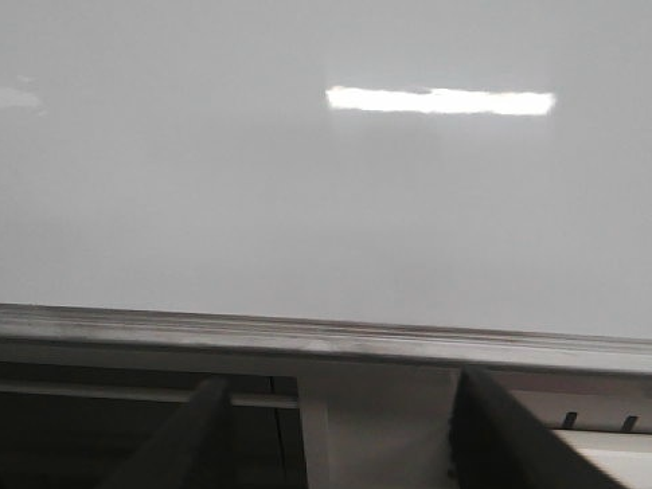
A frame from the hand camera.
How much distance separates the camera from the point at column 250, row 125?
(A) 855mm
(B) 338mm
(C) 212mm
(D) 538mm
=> B
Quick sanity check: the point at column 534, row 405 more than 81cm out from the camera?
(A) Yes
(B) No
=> B
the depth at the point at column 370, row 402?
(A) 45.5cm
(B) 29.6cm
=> A
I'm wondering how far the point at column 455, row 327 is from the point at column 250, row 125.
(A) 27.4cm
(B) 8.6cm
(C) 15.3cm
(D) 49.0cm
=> C
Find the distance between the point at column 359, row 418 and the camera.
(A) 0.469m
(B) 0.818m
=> A
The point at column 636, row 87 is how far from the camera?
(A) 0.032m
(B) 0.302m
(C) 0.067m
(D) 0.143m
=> B
